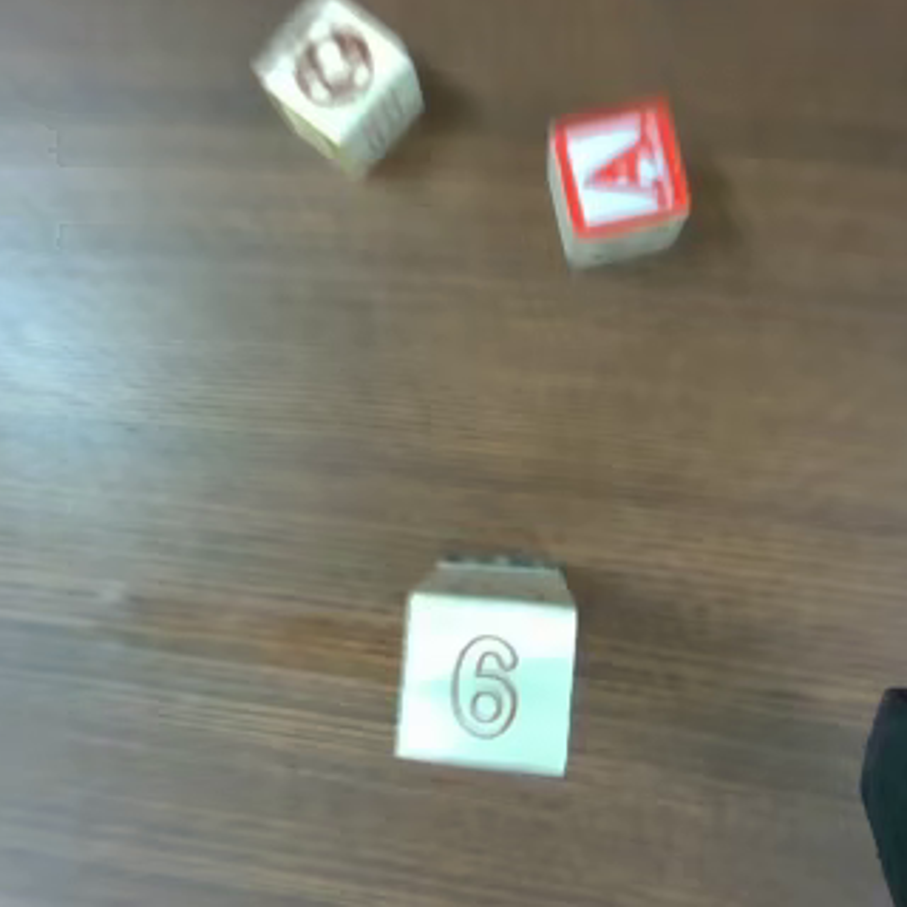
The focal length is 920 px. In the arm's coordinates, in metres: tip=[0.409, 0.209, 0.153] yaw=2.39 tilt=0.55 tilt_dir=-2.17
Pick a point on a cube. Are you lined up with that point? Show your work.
Cube: pixel (491, 610)
Spot straight below the gripper: (460, 633)
Error right in the picture ≈ 0.006 m
Error up in the picture ≈ 0.004 m
Picture right, in the arm's axes = (cos(yaw), sin(yaw)) = (cos(2.39), sin(2.39)) = (-0.731, 0.683)
Picture up, in the arm's axes = (-sin(yaw), cos(yaw)) = (-0.683, -0.731)
Move = error right × picture right + error up × picture up = 0.006 × (-0.731, 0.683) + 0.004 × (-0.683, -0.731) = (-0.007, 0.001) m
Goal = tip + move = (0.409, 0.209) + (-0.007, 0.001) = (0.402, 0.210) m
Distance to move = √((-0.007)² + 0.001²) = 0.007 m
Lined up (within 0.02 m)? 0.007 < 0.02, so yes
